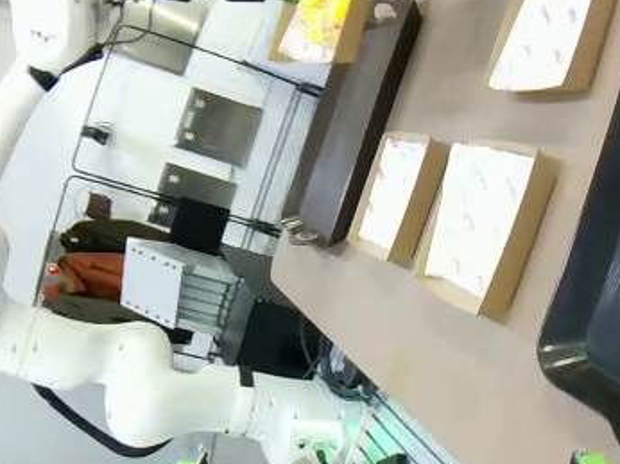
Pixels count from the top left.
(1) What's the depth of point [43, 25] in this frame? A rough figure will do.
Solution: About 2 ft from the camera.
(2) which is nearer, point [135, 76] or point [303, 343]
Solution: That's point [303, 343].
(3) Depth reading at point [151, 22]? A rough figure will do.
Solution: Roughly 13 ft from the viewpoint.
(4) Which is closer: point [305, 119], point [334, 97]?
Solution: That's point [334, 97].
